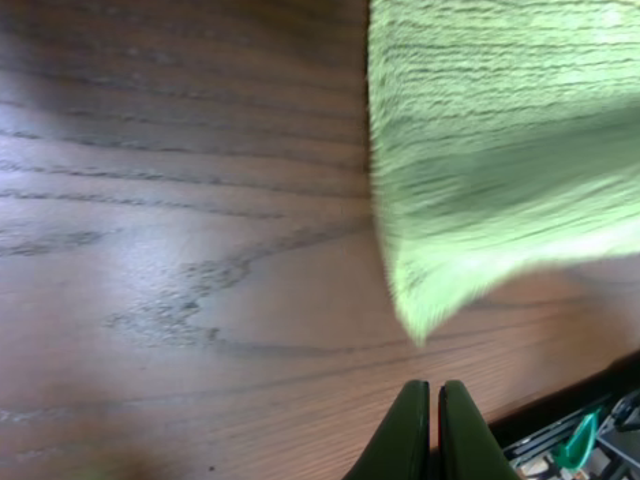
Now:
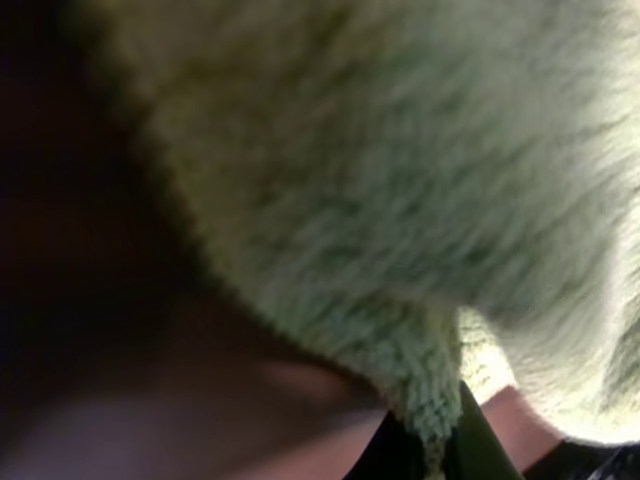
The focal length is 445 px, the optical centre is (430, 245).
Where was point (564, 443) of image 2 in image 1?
[594, 378]
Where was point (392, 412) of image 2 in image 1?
on the gripper
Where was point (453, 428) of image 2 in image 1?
on the gripper
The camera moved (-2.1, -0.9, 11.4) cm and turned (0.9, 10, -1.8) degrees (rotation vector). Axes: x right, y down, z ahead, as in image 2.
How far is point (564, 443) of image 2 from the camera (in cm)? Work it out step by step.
Match in image 1: (594, 378)
Lens distortion: small
With the camera's turn undone = (594, 378) rotated by (-0.9, -10, 1.8) degrees = (507, 383)
Shift in y = 383 - 443 = -60 px
Pixels from centre = 383 - 245 = 138 px
Depth = (focal length × move down - pixels from centre × move ahead) / shift = (445 × (-0.9) - 138 × 11.4) / (-60) = (-400.5 - 1573.2) / (-60) = -1973.7 / (-60) = 32.9 cm
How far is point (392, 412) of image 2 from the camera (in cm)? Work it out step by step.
Match in image 1: it moves with the camera, so can't triangulate
Estimated depth ≈ 7.6 cm
